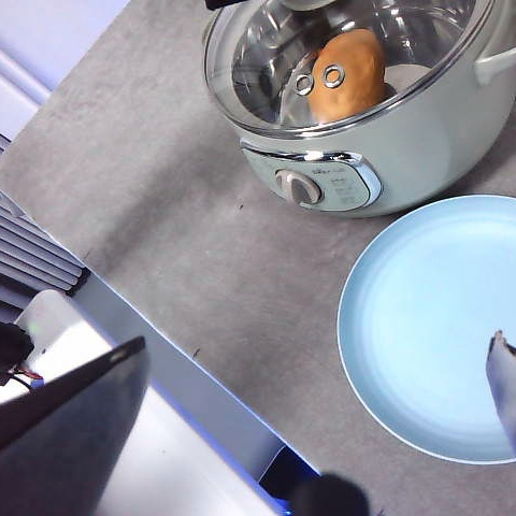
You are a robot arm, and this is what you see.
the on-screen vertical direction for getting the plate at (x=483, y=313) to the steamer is up
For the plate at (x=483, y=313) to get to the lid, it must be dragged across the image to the left.
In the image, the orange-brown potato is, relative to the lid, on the right.
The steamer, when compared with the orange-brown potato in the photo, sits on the right.
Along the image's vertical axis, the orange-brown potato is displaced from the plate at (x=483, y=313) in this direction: up.
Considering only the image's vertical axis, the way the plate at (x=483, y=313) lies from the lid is down.
